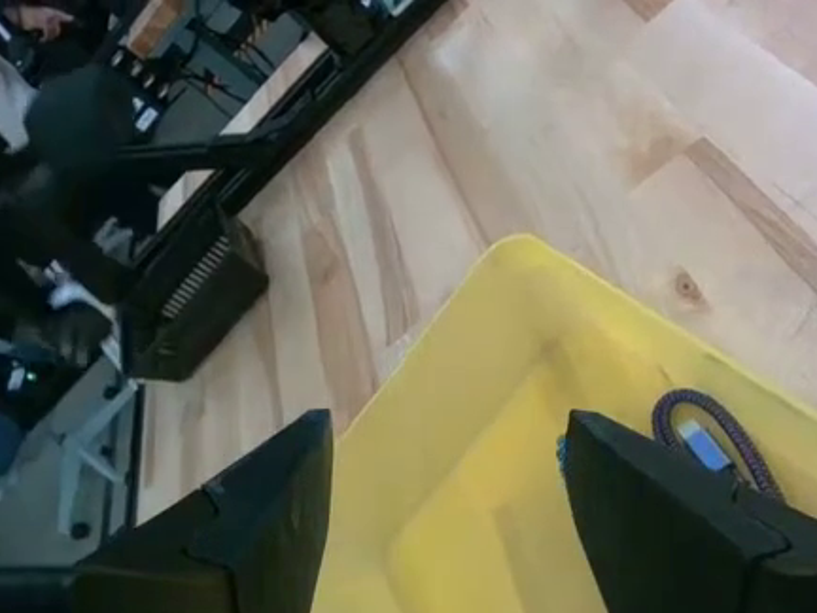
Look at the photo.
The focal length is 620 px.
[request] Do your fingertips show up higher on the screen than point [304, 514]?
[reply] yes
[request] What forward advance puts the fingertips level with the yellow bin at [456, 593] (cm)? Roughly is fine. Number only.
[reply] 13
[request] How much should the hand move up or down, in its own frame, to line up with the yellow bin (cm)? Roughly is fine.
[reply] down: 16
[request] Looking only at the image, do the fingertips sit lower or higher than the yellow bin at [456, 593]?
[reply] higher
